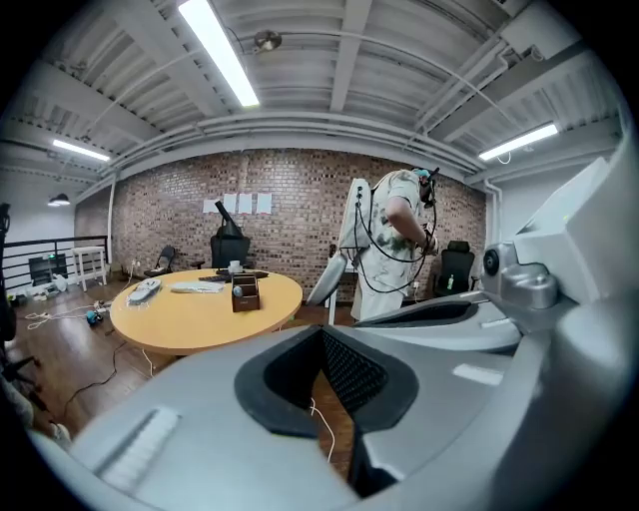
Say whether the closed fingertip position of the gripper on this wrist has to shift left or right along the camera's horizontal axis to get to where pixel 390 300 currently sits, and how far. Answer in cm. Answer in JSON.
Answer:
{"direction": "right", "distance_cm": 35.3}

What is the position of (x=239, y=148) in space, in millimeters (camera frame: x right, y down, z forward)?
(-1282, -1691, 1957)

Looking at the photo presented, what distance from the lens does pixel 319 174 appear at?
208.8 cm

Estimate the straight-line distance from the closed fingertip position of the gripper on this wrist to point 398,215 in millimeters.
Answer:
607

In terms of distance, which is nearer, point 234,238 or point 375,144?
point 234,238

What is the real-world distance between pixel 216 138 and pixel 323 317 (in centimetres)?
338.1

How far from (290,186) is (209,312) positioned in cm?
202.2

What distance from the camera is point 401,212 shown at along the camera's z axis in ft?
1.868

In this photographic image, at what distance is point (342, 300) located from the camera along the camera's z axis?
90.07 inches

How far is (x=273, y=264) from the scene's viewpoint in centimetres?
219.7

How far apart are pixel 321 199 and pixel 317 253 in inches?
31.40

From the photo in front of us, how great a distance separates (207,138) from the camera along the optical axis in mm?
1871

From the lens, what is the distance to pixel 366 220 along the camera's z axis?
29.80 inches

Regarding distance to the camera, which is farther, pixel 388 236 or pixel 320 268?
pixel 320 268

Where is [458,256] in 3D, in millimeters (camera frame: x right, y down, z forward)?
(2159, 56, 1836)

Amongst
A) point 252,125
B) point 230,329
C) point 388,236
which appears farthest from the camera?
point 252,125

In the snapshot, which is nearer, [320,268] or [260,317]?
[260,317]

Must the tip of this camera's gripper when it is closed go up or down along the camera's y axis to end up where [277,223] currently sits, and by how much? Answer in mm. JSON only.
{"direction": "up", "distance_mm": 499}

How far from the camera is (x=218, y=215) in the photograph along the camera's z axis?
6.799 ft

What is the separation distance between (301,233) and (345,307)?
1332 millimetres

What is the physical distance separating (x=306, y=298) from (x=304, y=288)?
167 millimetres

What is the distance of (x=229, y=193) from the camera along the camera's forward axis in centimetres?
204.3

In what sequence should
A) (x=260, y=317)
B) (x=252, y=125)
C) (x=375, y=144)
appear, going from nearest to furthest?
1. (x=260, y=317)
2. (x=252, y=125)
3. (x=375, y=144)

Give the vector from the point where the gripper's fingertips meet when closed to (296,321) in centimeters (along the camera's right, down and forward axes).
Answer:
(-30.0, 81.6, 168.7)

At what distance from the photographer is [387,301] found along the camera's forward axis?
0.699 meters

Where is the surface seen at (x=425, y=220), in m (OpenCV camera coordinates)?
(1.834, -0.575, 2.243)

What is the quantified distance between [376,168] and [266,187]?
5.726ft
